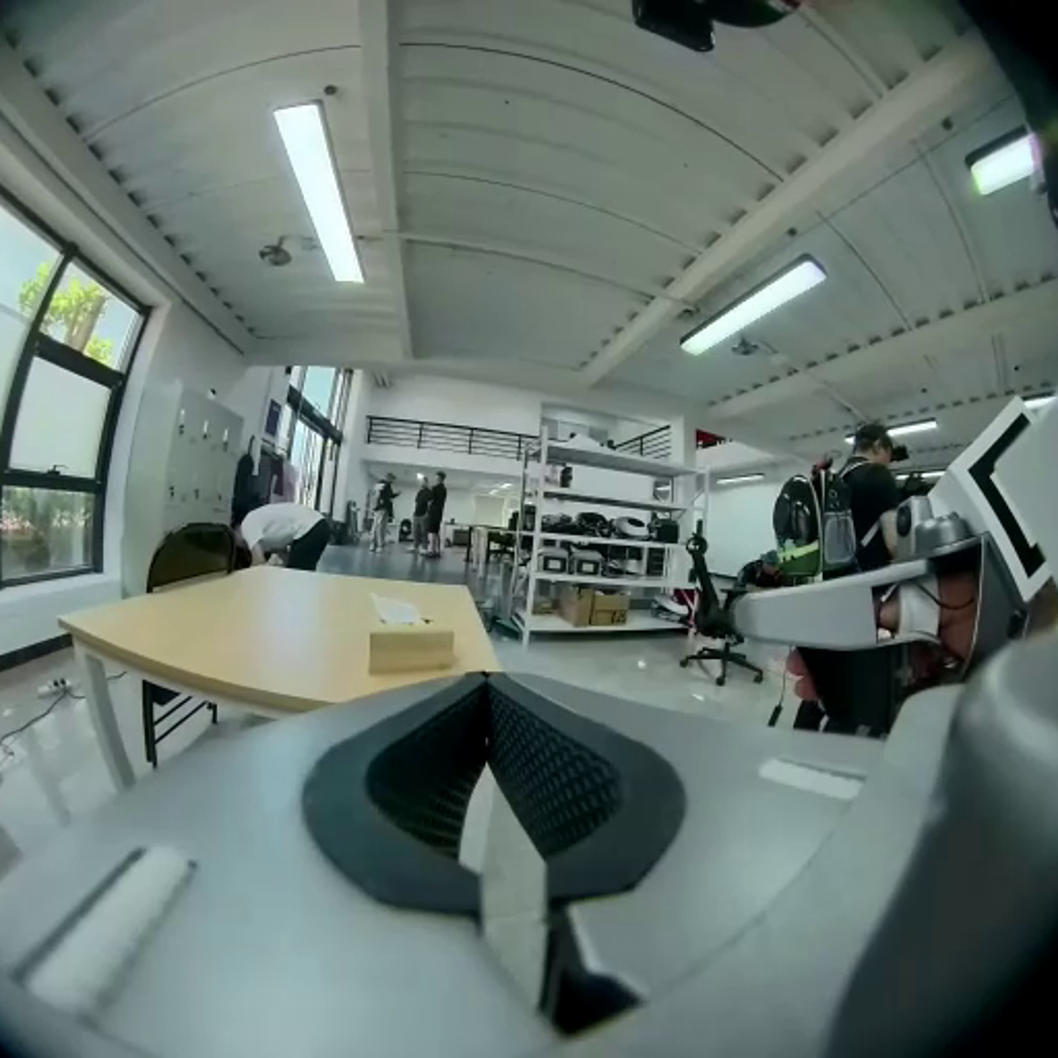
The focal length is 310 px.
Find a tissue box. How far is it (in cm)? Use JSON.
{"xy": [399, 647], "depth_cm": 53.9}
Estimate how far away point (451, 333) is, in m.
2.667
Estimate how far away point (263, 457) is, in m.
3.078
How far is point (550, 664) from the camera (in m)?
2.279
